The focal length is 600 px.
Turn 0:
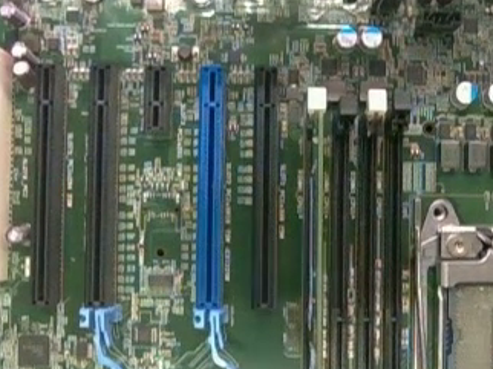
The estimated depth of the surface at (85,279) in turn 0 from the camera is 22.9 cm.
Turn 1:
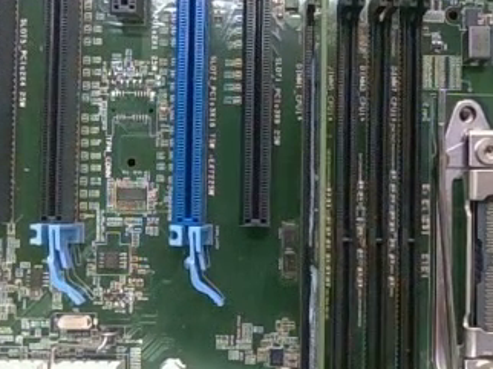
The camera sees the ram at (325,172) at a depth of 18.6 cm.
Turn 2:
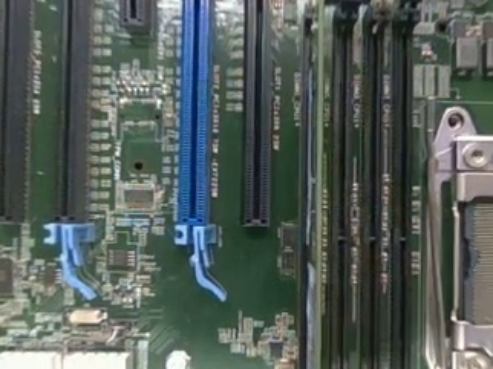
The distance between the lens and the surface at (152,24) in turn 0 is 23.8 cm.
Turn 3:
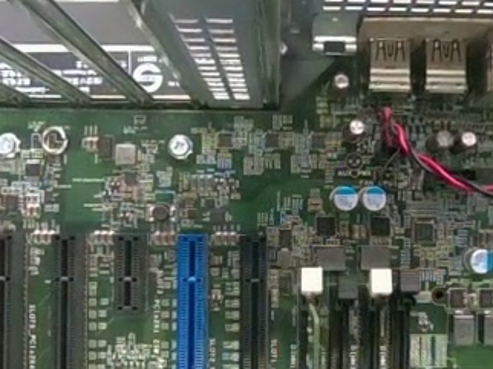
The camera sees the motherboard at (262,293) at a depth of 19.9 cm.
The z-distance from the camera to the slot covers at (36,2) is 11.5 cm.
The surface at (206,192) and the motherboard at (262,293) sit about 3.9 cm from each other.
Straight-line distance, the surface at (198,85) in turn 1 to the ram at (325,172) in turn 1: 4.7 cm.
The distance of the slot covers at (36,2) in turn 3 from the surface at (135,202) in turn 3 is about 10.0 cm.
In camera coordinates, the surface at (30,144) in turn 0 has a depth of 23.7 cm.
